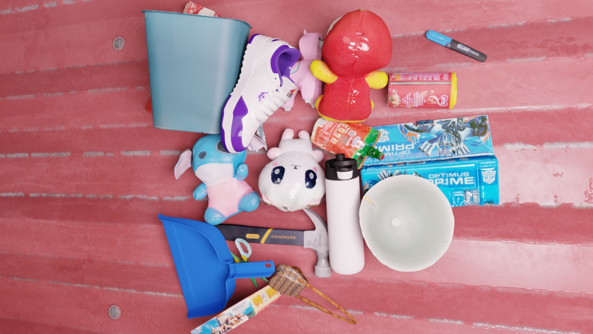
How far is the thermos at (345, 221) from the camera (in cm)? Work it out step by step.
Edge pixels: (340, 153), (347, 275)
True span parallel to the image plane ≈ 23.0 cm
Apparent span = sqrt((347 - 340)^2 + (275 - 153)^2) = 122 px
Focal length ≈ 430 px
Depth = focal length * true span / apparent span = 430 * 23.0 / 122 = 81.1 cm
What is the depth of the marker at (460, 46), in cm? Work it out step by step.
Edge pixels: (426, 33), (486, 58)
True span parallel to the image plane ≈ 12.6 cm
Apparent span = sqrt((486 - 426)^2 + (58 - 33)^2) = 65 px
Depth = focal length * true span / apparent span = 430 * 12.6 / 65 = 83.4 cm
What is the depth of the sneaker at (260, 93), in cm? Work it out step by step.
Edge pixels: (278, 38), (236, 153)
True span parallel to the image plane ≈ 23.5 cm
Apparent span = sqrt((278 - 236)^2 + (153 - 38)^2) = 122 px
Depth = focal length * true span / apparent span = 430 * 23.5 / 122 = 82.8 cm
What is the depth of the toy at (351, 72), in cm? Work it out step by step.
Edge pixels: (378, 15), (325, 119)
True span parallel to the image plane ≈ 21.2 cm
Apparent span = sqrt((378 - 325)^2 + (119 - 15)^2) = 117 px
Depth = focal length * true span / apparent span = 430 * 21.2 / 117 = 77.9 cm
